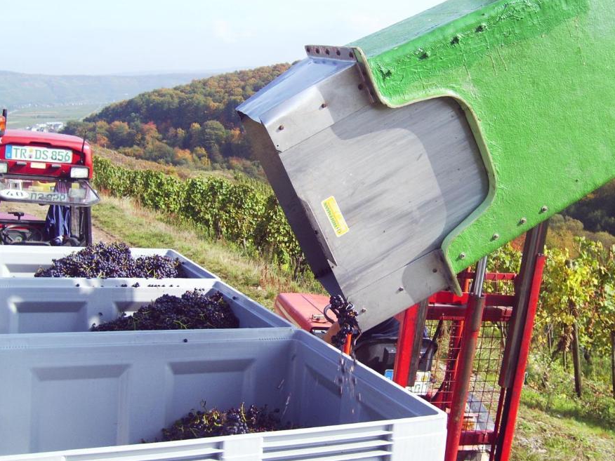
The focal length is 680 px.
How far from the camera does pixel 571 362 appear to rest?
9.84 metres

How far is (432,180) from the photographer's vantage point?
7.80ft

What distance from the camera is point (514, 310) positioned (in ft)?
10.9

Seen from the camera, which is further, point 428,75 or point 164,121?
point 164,121

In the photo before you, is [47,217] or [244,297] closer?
[244,297]

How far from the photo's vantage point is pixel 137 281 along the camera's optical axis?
393 cm

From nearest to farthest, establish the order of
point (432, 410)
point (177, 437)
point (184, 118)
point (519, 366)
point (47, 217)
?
point (432, 410), point (177, 437), point (519, 366), point (47, 217), point (184, 118)

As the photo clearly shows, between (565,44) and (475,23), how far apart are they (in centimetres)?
36

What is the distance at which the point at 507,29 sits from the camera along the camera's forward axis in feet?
7.60

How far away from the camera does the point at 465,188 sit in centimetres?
243

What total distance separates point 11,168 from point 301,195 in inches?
170

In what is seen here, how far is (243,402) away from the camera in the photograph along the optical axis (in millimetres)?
2962

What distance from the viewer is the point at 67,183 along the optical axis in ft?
19.6

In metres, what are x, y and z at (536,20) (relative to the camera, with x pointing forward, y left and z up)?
(2.33, -0.80, 0.73)

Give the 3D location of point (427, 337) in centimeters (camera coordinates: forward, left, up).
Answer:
(407, -73, -65)

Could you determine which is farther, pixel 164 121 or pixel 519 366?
pixel 164 121

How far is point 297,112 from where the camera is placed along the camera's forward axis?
2218 mm

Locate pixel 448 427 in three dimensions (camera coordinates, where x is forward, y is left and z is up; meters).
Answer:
(3.28, -0.68, -0.96)

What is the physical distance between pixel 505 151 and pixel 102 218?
14151 millimetres

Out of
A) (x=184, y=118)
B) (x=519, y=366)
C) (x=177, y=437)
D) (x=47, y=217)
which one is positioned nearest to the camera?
(x=177, y=437)

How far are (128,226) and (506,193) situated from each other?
42.4ft

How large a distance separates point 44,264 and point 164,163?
1404 inches

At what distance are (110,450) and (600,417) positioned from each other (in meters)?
6.78
